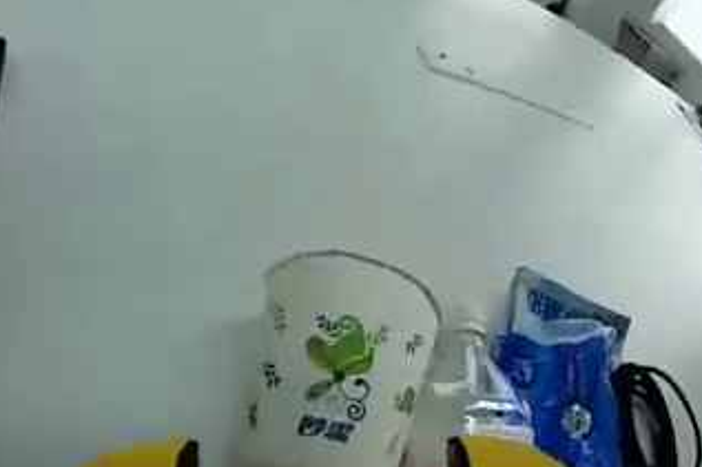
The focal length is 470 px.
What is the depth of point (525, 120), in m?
0.468
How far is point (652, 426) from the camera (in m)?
0.255
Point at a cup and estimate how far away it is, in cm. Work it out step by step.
Position in the image: (351, 319)
Edge pixels: (263, 356), (422, 384)
Apparent size = sqrt((422 - 263)^2 + (384 - 356)^2) = 161 px
Real size: about 5.7 cm
Depth = focal length * real size / apparent size = 470 * 5.7 / 161 = 16.6 cm
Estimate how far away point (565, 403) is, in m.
0.209
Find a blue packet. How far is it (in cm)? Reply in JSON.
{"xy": [559, 372], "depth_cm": 21.7}
